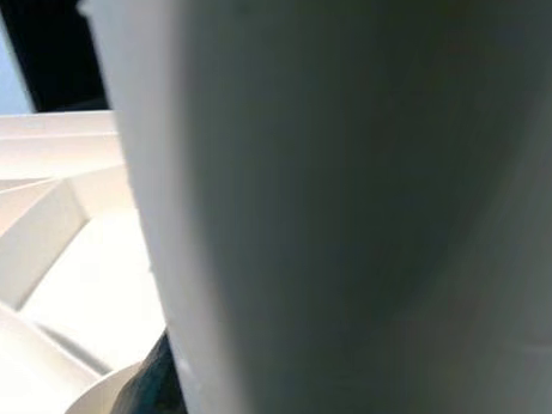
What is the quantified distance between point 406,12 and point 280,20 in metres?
0.010

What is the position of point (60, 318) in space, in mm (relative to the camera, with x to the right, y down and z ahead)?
(-93, 48, 210)

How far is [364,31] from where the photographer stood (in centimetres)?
4.0

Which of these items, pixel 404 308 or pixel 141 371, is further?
pixel 141 371

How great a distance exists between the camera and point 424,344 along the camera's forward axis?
0.051 metres

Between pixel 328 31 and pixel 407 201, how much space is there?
0.055ft

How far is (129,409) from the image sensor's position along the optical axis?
64 mm

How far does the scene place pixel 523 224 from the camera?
0.051 m

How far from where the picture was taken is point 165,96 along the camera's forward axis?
51mm

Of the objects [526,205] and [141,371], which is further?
[141,371]

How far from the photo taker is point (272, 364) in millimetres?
53

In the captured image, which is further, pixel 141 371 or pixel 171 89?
pixel 141 371

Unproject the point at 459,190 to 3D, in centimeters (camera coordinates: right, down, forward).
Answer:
(1.7, -0.2, 4.6)

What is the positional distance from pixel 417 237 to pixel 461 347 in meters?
0.015

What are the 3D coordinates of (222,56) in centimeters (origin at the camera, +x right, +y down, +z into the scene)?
(-0.5, -1.4, 4.4)

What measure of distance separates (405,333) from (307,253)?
14mm

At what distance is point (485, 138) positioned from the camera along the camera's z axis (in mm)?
44

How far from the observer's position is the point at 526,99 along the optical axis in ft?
0.148

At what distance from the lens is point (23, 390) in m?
0.169
